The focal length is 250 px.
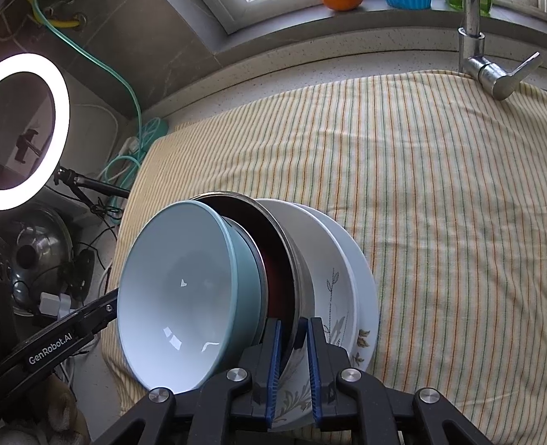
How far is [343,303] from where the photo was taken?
0.518ft

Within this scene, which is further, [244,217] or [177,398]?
[244,217]

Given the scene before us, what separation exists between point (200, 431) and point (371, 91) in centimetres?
35.4

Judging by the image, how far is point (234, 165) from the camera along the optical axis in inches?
12.51

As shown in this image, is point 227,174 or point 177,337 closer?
point 177,337

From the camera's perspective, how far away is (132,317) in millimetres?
141

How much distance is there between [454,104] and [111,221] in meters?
0.664

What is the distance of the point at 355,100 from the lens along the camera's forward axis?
28.6 cm

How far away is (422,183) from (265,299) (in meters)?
0.183

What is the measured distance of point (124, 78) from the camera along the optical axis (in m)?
0.480

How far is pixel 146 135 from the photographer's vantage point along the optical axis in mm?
538

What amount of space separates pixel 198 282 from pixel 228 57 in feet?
1.601

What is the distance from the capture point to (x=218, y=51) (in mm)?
445

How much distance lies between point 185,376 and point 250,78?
1.741 feet

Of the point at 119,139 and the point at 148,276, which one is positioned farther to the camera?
the point at 119,139

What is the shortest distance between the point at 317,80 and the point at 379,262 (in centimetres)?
33.8

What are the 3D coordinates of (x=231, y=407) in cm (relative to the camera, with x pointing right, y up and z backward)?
(-1.3, -5.2, -5.8)

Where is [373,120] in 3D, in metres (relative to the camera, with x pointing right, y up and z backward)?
(0.110, 0.120, -0.258)

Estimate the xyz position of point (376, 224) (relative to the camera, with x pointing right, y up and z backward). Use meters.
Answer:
(0.089, 0.000, -0.209)

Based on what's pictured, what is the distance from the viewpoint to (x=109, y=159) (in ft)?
1.891

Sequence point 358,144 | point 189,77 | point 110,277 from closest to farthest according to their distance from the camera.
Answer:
1. point 358,144
2. point 110,277
3. point 189,77

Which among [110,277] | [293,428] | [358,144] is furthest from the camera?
[110,277]

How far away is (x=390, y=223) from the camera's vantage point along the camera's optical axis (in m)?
0.205
